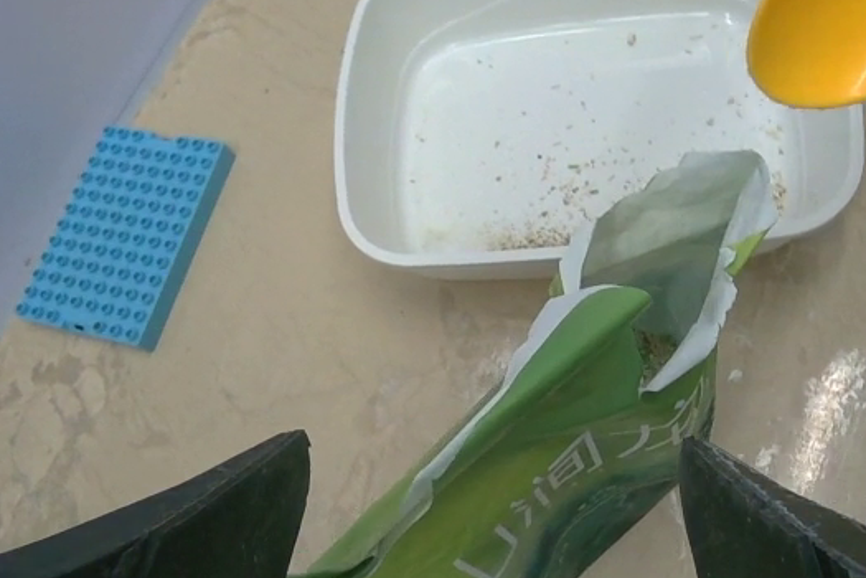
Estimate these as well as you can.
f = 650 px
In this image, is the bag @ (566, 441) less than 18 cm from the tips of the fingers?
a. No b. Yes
b. Yes
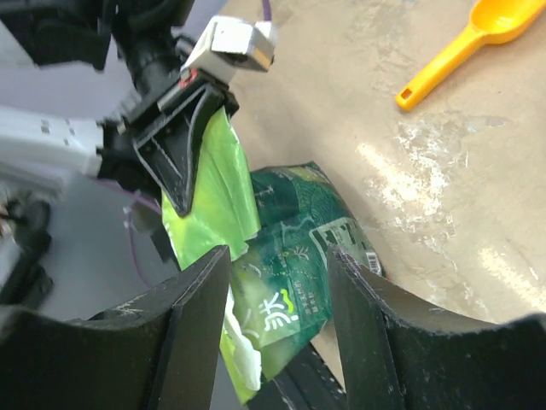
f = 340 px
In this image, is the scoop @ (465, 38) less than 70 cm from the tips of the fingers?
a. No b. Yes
b. Yes
